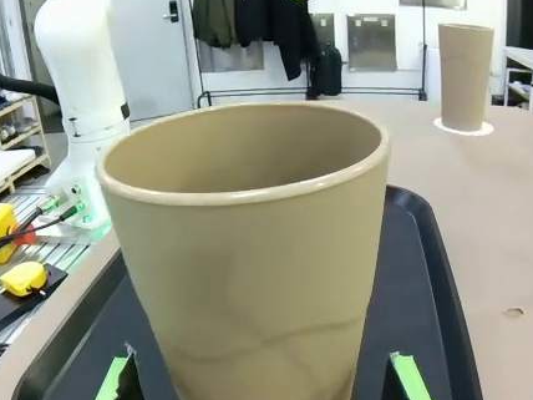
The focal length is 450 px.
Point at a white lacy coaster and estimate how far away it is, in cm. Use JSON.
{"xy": [487, 128], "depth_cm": 62.5}
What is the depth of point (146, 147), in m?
0.15
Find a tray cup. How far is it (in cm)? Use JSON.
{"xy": [245, 207], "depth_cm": 9.5}
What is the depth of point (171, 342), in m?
0.13
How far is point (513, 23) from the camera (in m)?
3.30
